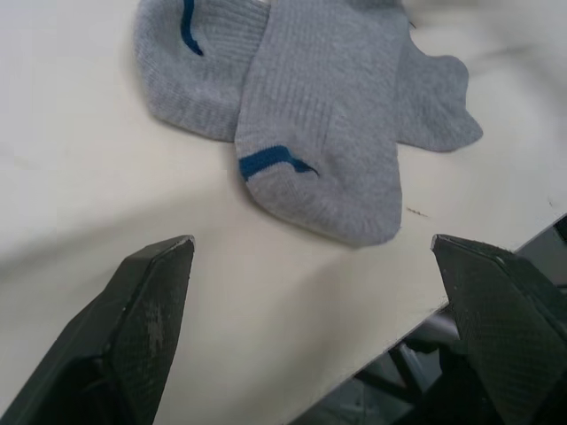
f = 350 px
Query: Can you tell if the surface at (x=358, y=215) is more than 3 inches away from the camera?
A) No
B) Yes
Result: B
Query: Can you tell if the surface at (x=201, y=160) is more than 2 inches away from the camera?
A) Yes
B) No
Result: A
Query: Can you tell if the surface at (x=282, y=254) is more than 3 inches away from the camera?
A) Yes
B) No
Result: A
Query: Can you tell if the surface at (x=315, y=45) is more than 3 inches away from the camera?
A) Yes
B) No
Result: A
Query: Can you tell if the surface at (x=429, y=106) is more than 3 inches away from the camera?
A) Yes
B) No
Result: A
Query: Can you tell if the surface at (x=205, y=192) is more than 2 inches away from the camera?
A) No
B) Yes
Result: B
